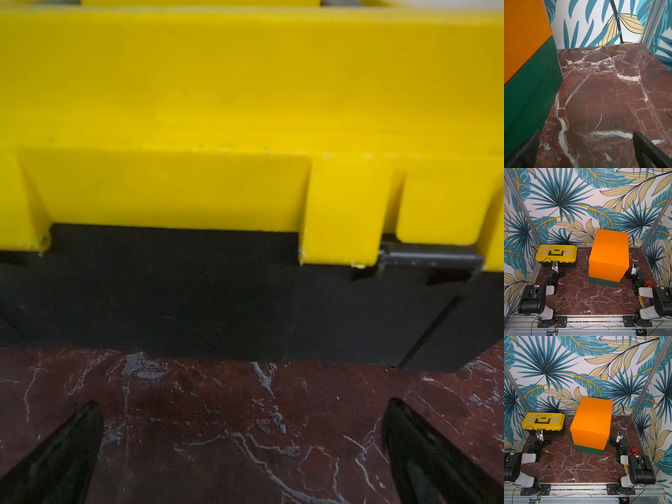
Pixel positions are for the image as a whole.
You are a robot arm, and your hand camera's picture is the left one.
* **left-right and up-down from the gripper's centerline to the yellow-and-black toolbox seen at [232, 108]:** left: 0 centimetres, up: 9 centimetres
